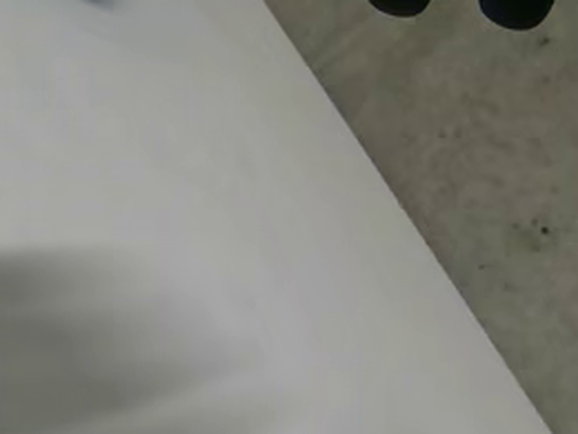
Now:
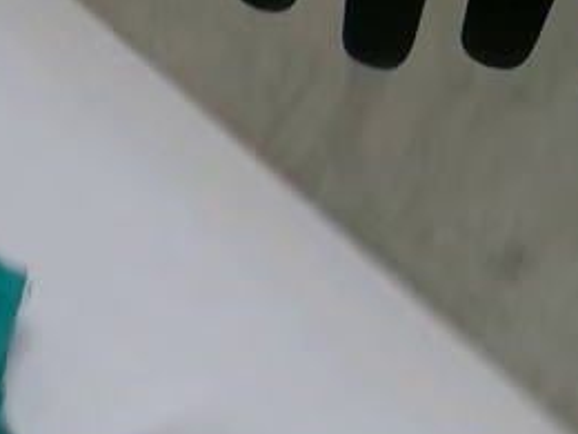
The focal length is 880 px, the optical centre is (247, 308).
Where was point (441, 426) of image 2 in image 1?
[436, 369]
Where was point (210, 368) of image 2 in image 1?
[234, 233]
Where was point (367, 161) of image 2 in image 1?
[415, 97]
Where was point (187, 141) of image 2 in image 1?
[242, 22]
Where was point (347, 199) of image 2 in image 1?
[384, 131]
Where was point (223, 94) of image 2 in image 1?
out of view
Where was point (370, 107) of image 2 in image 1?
[433, 42]
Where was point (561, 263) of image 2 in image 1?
out of view
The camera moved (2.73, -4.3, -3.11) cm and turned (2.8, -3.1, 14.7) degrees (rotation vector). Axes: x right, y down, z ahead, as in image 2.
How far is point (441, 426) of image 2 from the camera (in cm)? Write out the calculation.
Match in image 1: (436, 369)
Lens distortion: small
Without the rotation = (436, 369) rotated by (-2.8, 3.1, -14.7) degrees = (502, 356)
Parallax in y = 356 − 426 = -70 px
Pixels from centre = 356 − 308 = 48 px
Depth = (focal length × move down − pixels from centre × move ahead) ÷ parallax = (880 × (-4.3) − 48 × (-3.11)) ÷ (-70) = (-3784 − (-149.28)) ÷ (-70) = -3634.72 ÷ (-70) = 51.9 cm
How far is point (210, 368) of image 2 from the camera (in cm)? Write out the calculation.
Match in image 1: (234, 233)
Lens distortion: small
Without the rotation = (234, 233) rotated by (-2.8, 3.1, -14.7) degrees = (268, 275)
Parallax in y = 275 − 368 = -93 px
Pixels from centre = 275 − 308 = -33 px
Depth = (focal length × move down − pixels from centre × move ahead) ÷ parallax = (880 × (-4.3) − (-33) × (-3.11)) ÷ (-93) = (-3784 − 102.63) ÷ (-93) = -3886.63 ÷ (-93) = 41.8 cm
